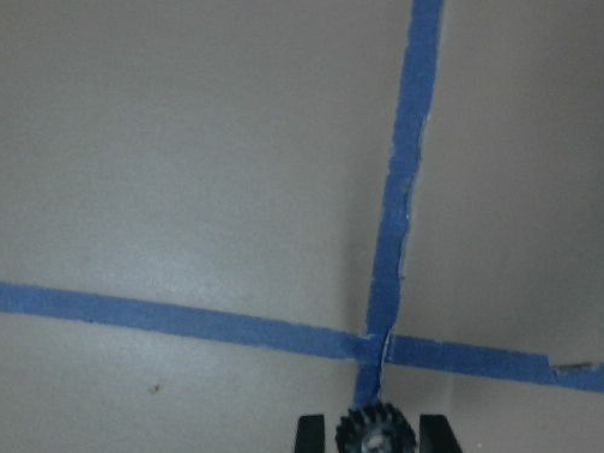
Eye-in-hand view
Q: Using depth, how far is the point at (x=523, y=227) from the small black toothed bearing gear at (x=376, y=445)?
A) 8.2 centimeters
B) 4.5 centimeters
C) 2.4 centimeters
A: A
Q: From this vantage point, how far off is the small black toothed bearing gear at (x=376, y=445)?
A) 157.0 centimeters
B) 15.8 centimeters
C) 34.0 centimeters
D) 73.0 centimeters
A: B
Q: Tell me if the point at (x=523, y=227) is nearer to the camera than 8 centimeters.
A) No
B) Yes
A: A
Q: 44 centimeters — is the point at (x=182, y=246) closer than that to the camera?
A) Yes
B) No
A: A
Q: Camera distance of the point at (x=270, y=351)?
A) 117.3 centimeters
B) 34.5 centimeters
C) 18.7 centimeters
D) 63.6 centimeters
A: C
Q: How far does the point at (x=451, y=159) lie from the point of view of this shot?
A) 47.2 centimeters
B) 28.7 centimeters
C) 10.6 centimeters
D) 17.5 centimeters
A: D
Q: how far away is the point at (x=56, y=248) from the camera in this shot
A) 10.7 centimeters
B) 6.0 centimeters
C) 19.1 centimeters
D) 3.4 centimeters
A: C
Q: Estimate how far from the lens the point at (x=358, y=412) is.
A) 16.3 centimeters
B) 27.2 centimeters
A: A
